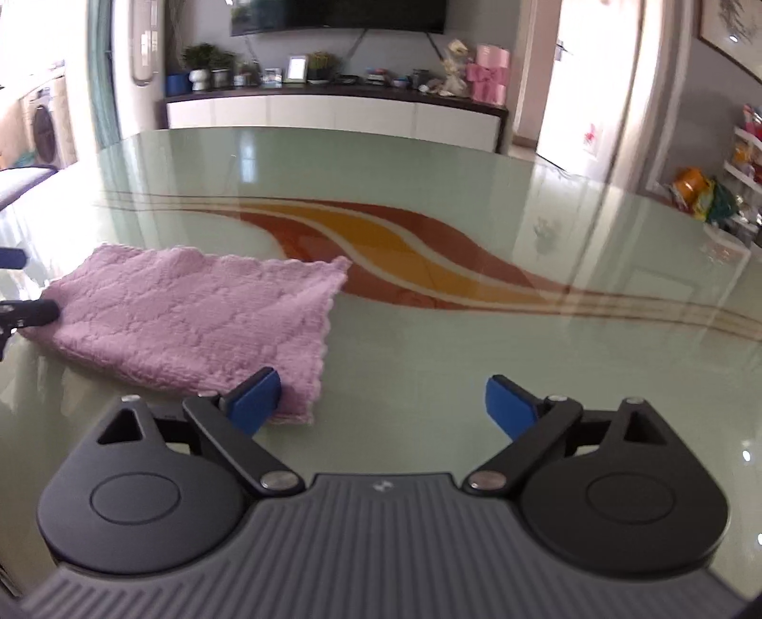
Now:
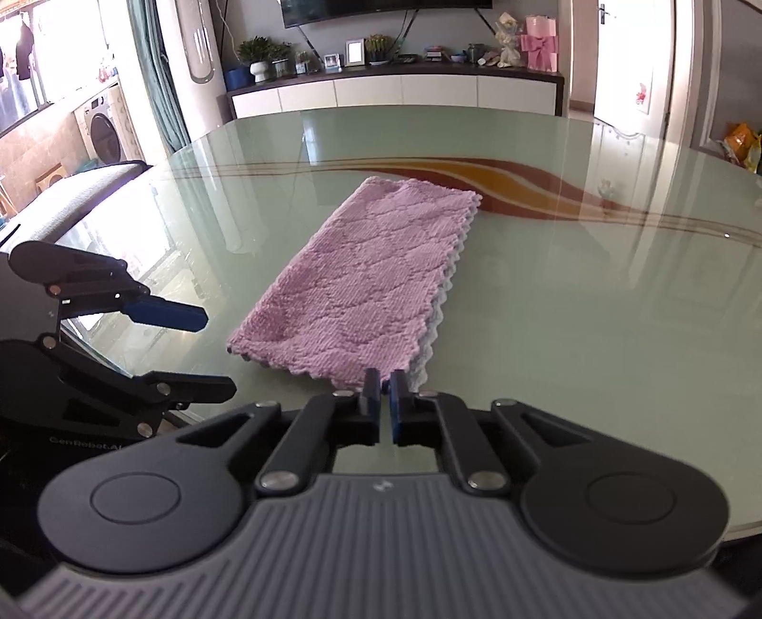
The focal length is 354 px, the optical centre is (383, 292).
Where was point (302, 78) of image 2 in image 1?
[239, 91]
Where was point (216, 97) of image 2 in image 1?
[154, 102]
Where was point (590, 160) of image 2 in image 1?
[517, 209]
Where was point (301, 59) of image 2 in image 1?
[242, 70]
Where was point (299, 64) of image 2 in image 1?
[239, 76]
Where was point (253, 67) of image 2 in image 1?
[192, 74]
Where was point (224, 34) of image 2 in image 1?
[172, 36]
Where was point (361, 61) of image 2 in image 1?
[301, 78]
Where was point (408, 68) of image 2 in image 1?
[346, 90]
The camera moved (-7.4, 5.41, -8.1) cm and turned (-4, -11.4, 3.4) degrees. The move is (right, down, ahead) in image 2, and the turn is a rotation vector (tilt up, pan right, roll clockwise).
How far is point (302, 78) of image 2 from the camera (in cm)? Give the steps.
Match in image 1: (239, 91)
Lens distortion: too large to triangulate
Depth ≈ 169.2 cm
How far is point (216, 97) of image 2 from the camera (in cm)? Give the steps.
Match in image 1: (154, 102)
Lens distortion: too large to triangulate
Depth ≈ 188.8 cm
